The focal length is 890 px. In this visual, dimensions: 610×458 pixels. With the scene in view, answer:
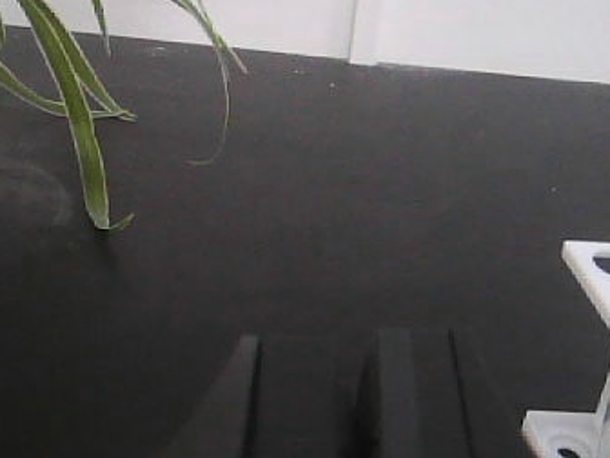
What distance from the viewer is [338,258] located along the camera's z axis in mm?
519

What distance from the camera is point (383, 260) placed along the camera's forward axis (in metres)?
0.52

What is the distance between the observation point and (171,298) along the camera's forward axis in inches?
18.25

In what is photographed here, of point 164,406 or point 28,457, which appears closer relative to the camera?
point 28,457

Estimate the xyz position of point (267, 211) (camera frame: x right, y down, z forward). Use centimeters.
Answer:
(-2.3, -1.1, 56.1)

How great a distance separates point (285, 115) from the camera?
717 millimetres

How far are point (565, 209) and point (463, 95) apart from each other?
0.744 ft

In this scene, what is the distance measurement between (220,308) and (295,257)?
0.07 meters

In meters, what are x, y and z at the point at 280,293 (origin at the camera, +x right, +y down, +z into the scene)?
(-0.013, 0.034, 0.479)

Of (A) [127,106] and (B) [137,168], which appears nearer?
(B) [137,168]

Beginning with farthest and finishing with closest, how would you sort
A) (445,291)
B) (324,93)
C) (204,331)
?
(324,93)
(445,291)
(204,331)

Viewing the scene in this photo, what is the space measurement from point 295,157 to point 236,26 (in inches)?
10.28

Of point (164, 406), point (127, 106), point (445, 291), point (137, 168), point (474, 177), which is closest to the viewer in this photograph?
point (164, 406)

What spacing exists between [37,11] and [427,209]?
27.0cm

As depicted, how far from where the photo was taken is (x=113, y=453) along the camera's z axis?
36.3 centimetres

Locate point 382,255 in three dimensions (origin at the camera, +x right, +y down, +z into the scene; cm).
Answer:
(4.6, 1.6, 53.0)

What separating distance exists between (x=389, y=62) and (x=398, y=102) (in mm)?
115

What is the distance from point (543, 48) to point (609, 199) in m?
0.29

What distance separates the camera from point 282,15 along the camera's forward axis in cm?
85.2

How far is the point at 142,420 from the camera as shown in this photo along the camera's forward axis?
14.99 inches

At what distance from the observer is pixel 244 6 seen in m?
0.85

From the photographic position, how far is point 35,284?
46.2 centimetres

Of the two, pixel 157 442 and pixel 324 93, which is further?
pixel 324 93
